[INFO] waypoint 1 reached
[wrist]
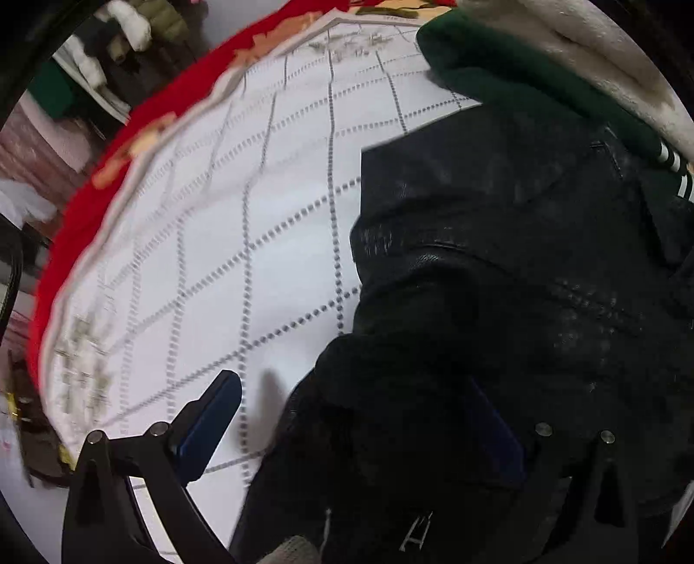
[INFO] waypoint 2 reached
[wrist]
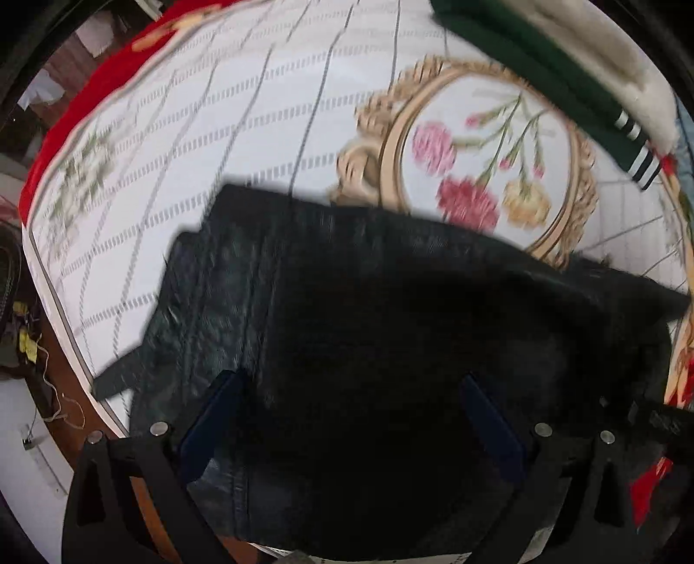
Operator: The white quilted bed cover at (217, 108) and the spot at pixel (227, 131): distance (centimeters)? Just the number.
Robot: 3
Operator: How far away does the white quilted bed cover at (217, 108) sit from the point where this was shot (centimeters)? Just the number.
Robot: 15
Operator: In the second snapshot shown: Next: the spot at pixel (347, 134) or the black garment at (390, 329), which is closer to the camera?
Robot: black garment at (390, 329)
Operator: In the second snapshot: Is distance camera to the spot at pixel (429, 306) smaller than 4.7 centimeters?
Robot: No.
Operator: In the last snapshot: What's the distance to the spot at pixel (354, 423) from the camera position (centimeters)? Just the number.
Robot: 10
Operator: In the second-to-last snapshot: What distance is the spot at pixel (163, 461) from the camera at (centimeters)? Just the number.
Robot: 5
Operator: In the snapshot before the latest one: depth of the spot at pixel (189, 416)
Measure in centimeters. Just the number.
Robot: 7
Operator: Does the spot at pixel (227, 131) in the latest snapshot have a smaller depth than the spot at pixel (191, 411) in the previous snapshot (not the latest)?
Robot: No.
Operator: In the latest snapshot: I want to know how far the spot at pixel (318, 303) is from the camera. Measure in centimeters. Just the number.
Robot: 12
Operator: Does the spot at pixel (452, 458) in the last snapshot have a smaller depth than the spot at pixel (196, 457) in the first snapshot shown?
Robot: No.
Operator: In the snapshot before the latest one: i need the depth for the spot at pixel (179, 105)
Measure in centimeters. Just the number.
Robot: 28
